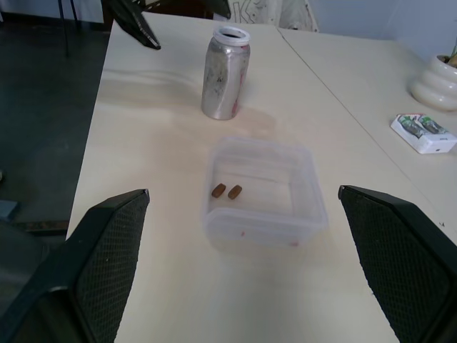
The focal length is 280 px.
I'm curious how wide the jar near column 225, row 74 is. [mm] ~56 mm
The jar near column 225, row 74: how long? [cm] ~12.7 cm
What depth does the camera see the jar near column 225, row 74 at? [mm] ~375 mm
